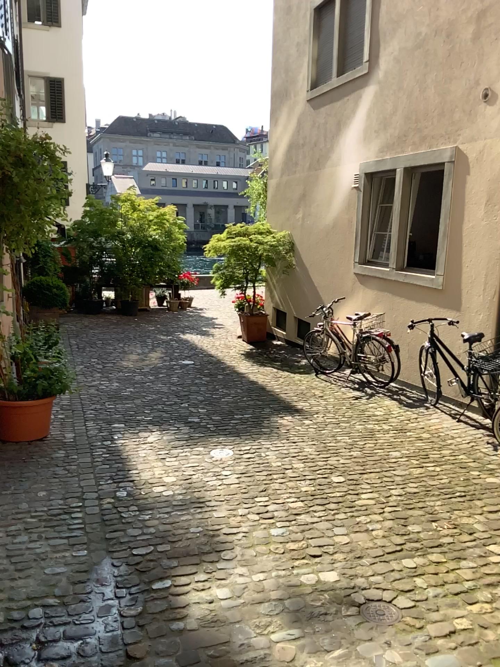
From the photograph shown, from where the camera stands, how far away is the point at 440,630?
2402 mm

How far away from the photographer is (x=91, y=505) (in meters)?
3.51

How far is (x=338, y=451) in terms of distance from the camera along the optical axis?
181 inches

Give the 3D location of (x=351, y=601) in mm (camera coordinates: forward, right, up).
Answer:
(2609, 472, -1270)

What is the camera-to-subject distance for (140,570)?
282cm

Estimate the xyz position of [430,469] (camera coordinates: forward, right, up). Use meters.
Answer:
(4.24, 1.36, -1.05)

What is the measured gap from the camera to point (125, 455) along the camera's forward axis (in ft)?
14.3

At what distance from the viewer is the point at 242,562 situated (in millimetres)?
2912

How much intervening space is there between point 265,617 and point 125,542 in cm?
98

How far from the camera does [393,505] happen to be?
3.61 meters

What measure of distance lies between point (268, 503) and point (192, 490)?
0.54 m

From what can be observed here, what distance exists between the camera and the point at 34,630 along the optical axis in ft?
7.72

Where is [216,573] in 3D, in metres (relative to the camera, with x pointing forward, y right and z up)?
(2.81, -0.18, -1.22)

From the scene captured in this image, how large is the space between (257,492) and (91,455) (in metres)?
1.41

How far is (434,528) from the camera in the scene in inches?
130
